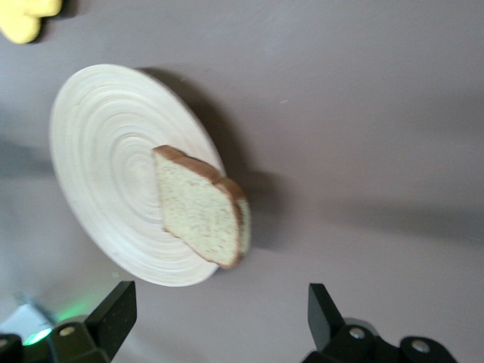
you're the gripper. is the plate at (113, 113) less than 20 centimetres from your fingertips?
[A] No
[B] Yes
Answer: A
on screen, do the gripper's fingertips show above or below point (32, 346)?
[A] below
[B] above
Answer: B
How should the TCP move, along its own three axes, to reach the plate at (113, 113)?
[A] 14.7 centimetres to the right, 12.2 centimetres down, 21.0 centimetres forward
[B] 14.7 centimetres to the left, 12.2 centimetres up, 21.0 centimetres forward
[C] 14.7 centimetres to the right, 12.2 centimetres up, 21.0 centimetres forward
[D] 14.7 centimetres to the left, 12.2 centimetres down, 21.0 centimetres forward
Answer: B
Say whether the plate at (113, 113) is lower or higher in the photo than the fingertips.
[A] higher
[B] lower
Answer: A
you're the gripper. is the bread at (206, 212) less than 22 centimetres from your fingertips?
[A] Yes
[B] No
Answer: A
